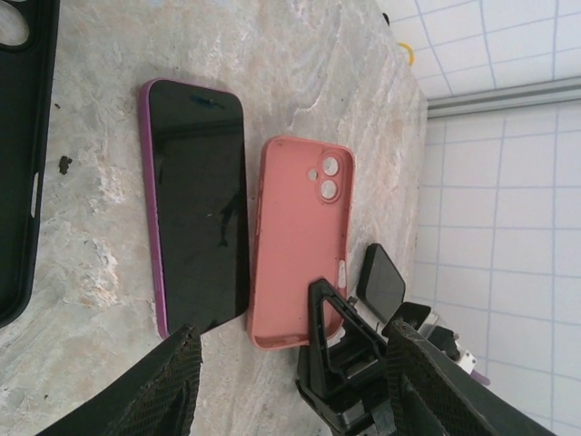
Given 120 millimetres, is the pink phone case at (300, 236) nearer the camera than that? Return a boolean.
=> False
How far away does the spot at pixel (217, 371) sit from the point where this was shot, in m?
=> Around 0.237 metres
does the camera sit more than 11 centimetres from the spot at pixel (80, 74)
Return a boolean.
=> True
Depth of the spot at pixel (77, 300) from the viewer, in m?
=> Around 0.163 metres
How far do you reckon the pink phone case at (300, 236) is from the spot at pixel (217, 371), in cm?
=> Around 10.8 centimetres
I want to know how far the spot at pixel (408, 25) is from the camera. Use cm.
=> Around 50.4 centimetres
